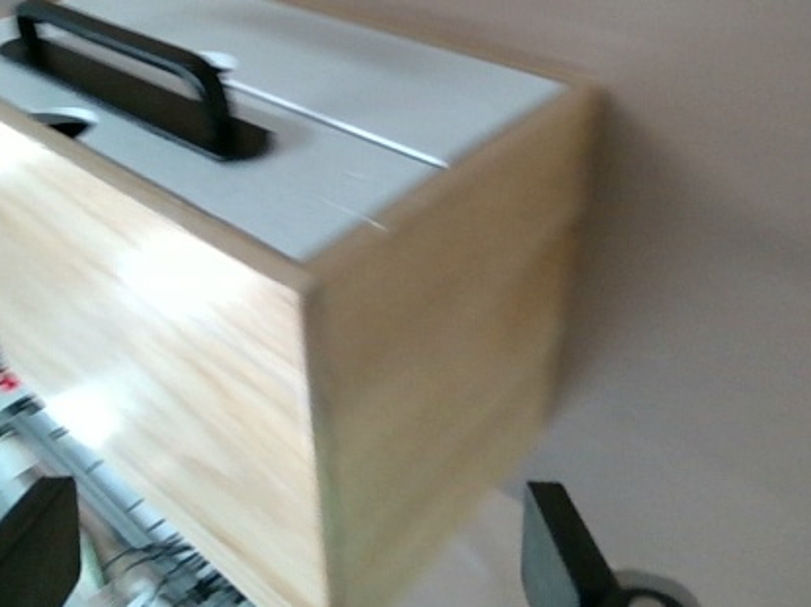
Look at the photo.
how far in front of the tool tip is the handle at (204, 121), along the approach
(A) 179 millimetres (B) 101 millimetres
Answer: (A)
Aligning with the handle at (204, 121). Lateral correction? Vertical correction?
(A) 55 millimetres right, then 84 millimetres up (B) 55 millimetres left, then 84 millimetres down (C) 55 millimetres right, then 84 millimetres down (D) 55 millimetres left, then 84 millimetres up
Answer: (D)
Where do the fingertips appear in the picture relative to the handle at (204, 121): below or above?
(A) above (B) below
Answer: (B)
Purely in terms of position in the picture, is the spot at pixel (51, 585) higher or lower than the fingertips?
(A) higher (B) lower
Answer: (B)
